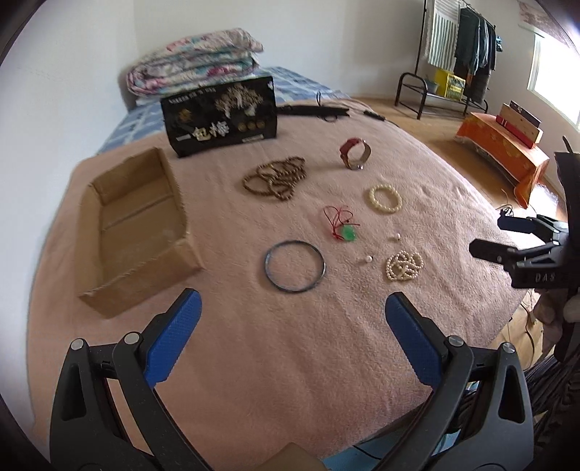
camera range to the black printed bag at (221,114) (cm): 40.2
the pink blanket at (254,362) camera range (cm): 18.8
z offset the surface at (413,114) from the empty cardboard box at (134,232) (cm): 134.9
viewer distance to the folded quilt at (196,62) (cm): 84.6
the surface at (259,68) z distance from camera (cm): 132.4
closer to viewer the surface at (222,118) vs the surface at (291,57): surface at (222,118)
